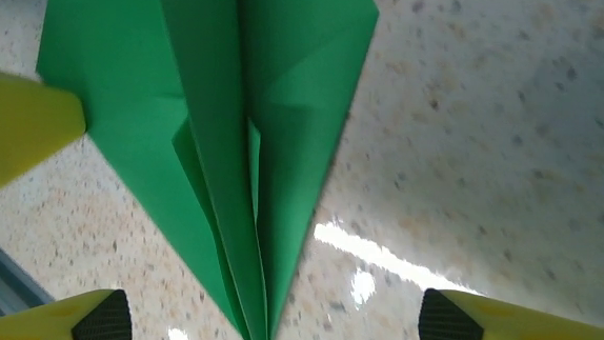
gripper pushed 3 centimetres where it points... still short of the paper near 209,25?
yes

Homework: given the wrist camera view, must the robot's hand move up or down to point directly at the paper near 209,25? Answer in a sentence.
For the fingers to point right at the paper near 209,25, the wrist-cam view says move up.

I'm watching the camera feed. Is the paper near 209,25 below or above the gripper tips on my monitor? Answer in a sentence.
The paper near 209,25 appears above the gripper tips in the photo.

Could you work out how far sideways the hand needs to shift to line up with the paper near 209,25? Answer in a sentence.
Measured left/right from the fingertips, the paper near 209,25 sits 1.9 centimetres to the left.

